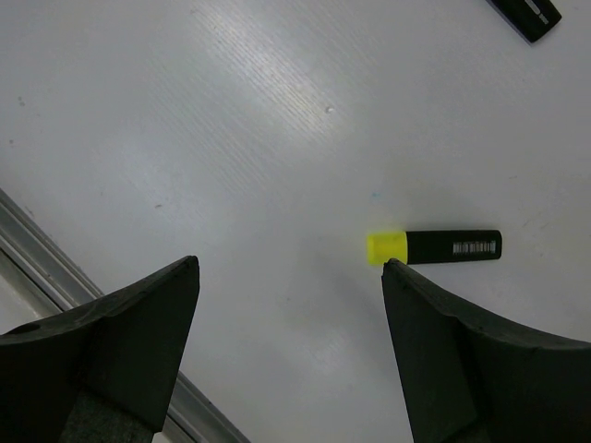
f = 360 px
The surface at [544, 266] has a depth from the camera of 28.9 centimetres.
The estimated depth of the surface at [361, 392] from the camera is 33.0 centimetres.
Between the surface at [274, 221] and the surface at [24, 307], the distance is 28.0 centimetres.
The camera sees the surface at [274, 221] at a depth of 31.7 centimetres.
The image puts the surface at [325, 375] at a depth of 33.3 centimetres.
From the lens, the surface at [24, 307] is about 36.7 centimetres away.
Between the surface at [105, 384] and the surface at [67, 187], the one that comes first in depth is the surface at [105, 384].
